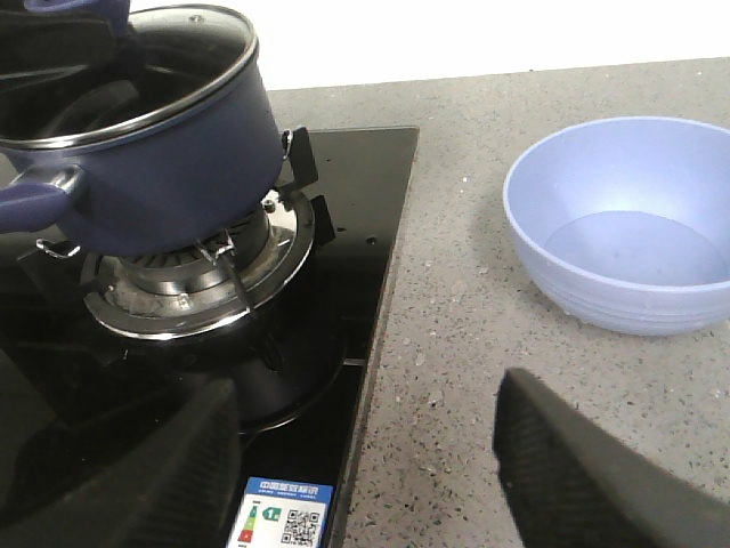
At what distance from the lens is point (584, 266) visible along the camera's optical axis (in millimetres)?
359

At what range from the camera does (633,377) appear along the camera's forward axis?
0.302m

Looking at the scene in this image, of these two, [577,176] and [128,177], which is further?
[577,176]

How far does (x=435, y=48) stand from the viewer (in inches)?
22.74

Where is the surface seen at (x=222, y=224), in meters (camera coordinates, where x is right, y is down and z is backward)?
(-0.088, -0.023, -0.337)

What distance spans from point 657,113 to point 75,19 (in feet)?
1.440

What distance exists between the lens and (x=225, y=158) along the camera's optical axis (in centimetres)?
31.7

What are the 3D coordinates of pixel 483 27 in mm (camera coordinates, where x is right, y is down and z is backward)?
(113, -232, -558)

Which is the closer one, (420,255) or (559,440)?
(559,440)

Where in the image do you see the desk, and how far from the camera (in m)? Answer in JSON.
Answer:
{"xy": [457, 330], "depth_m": 0.344}

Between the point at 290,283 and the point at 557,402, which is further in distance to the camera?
the point at 290,283

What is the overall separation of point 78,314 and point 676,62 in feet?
1.848

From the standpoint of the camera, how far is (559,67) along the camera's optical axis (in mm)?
567

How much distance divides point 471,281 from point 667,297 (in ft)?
0.449

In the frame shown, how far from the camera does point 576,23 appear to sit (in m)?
0.544

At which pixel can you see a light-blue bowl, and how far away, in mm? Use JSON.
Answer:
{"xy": [623, 222], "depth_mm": 378}

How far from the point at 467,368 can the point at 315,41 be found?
40.9 cm

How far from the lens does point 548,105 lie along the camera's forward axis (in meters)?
0.516

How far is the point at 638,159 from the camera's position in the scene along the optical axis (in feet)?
1.202
